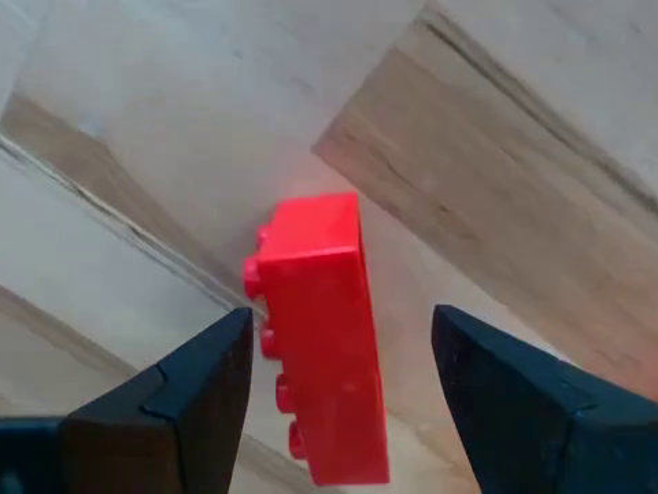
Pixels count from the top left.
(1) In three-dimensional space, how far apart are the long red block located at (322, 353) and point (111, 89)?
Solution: 7.5 centimetres
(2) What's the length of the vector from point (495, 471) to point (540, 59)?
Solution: 8.1 centimetres
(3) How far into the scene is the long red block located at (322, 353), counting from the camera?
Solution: 9.1 centimetres
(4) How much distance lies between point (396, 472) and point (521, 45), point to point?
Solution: 13.2 centimetres
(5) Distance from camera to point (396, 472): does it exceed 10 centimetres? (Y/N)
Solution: Y
